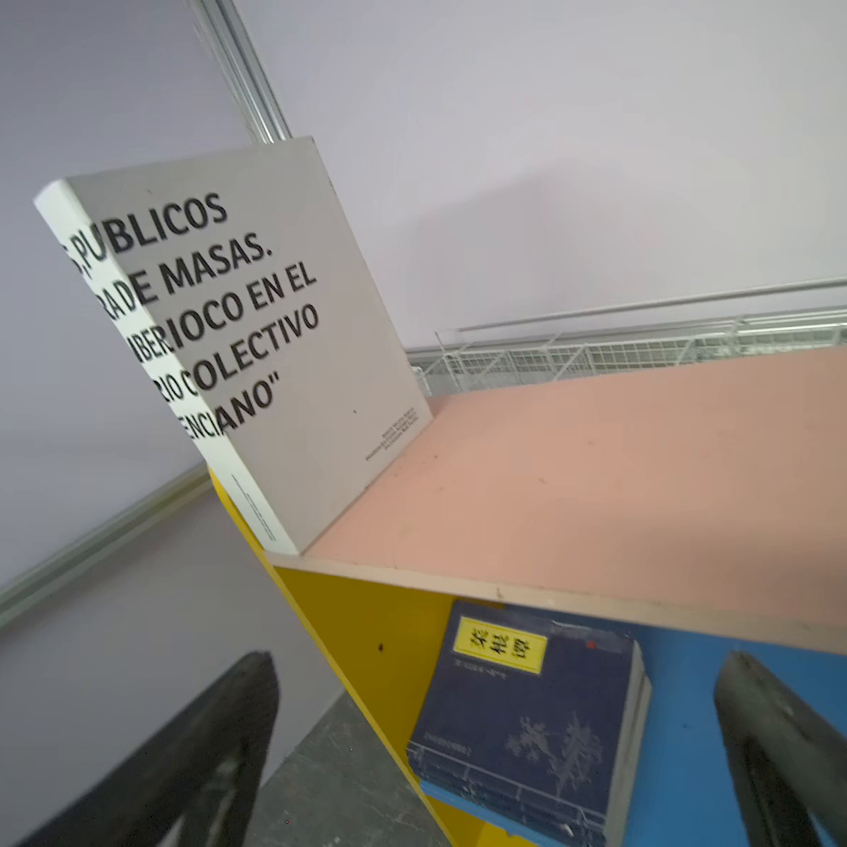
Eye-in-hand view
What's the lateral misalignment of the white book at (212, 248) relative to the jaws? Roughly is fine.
left 15 cm

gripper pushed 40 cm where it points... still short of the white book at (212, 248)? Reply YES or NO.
NO

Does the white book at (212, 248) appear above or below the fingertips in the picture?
above

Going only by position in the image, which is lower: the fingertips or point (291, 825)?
point (291, 825)

